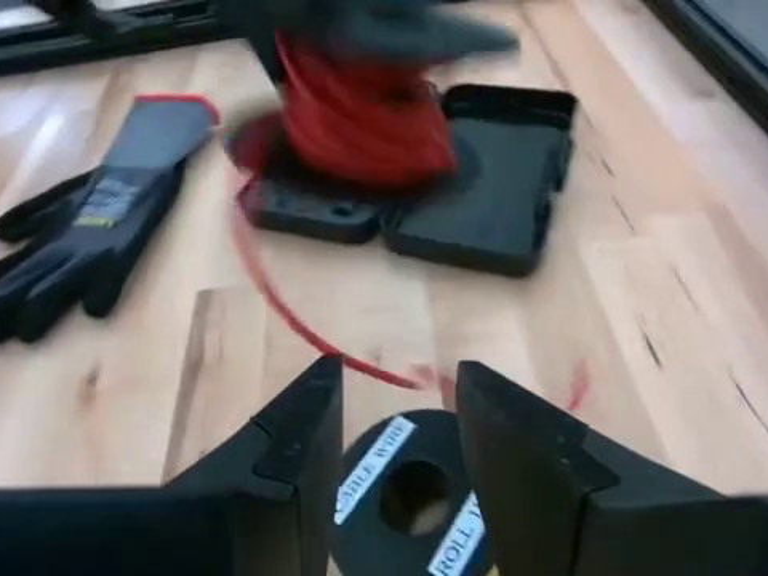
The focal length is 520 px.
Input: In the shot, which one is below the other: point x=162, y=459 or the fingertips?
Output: point x=162, y=459
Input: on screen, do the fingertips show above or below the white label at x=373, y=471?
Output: above
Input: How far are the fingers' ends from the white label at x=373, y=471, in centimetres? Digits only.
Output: 9.2
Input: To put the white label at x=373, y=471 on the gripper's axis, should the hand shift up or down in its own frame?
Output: down
